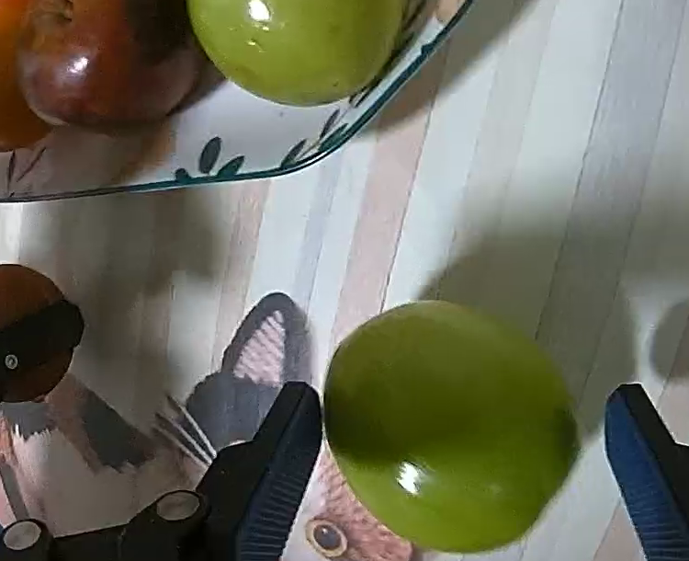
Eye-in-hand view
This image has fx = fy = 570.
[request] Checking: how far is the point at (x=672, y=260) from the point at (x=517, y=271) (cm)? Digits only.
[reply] 4.1
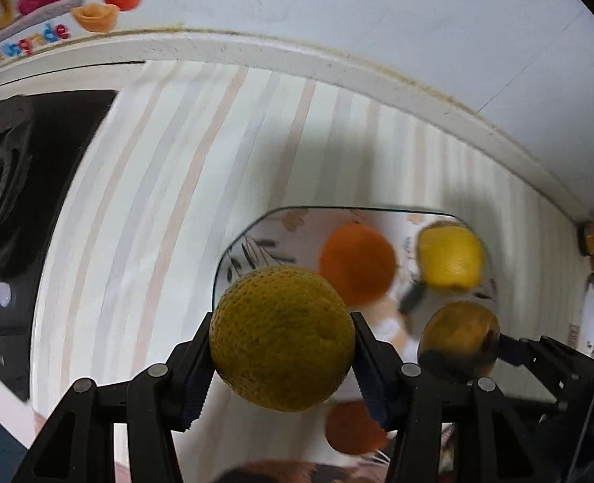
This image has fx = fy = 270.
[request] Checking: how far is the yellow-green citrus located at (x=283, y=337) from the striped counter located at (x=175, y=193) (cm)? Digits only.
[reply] 19.7
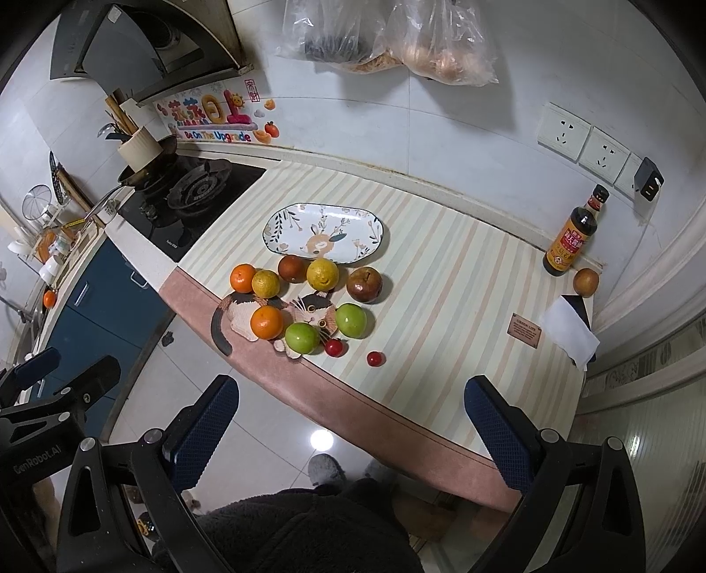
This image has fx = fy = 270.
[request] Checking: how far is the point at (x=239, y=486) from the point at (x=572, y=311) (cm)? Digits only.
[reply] 145.1
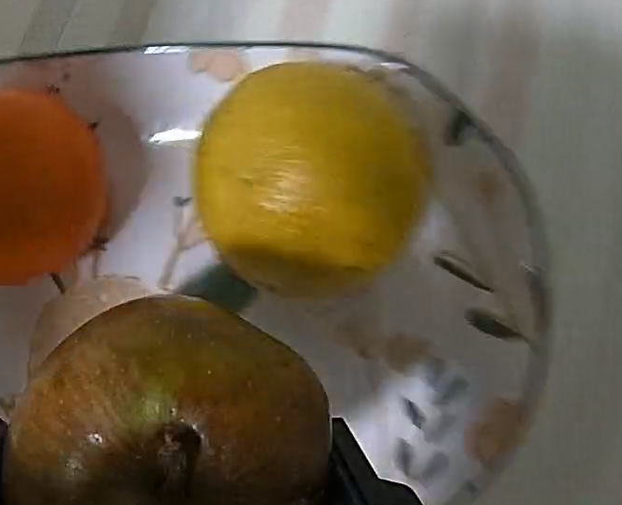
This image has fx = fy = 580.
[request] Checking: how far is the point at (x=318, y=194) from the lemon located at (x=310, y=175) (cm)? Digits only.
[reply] 0.5
